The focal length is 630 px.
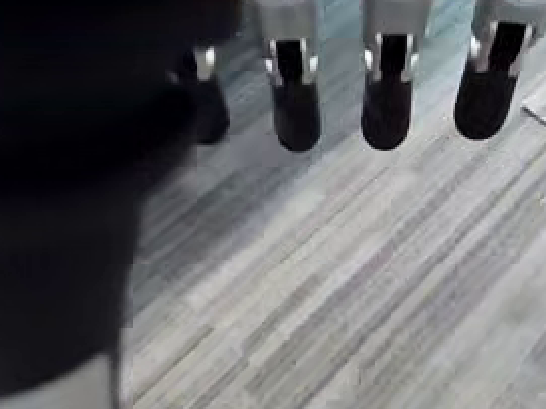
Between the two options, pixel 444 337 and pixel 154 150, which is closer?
pixel 154 150

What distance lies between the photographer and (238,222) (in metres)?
0.669

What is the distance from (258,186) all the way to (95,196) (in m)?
0.619

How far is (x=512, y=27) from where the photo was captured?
0.135 meters

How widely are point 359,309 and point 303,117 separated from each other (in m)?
0.442

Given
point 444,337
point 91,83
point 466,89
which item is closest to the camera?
point 91,83

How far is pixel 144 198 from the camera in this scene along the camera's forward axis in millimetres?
78

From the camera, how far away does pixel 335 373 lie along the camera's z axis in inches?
22.55

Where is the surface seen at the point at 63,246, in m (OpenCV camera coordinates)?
(-0.023, 0.005, 0.074)

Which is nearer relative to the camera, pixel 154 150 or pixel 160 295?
pixel 154 150

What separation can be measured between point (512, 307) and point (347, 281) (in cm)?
16.6

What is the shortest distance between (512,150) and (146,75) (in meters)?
0.676

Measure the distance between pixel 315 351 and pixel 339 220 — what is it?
146 mm

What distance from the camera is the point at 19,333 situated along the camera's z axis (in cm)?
7.8

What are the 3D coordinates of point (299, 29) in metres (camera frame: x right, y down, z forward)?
(0.007, -0.042, 0.160)

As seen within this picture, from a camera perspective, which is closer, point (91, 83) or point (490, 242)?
point (91, 83)

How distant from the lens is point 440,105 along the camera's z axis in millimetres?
727

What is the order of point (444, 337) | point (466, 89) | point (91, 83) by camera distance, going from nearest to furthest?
1. point (91, 83)
2. point (466, 89)
3. point (444, 337)

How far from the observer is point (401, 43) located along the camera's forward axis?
16.1 cm

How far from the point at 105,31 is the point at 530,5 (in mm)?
93

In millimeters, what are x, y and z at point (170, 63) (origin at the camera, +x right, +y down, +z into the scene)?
(-11, -15, 74)

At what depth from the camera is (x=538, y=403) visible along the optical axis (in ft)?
1.750

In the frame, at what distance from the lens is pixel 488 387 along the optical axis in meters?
0.548
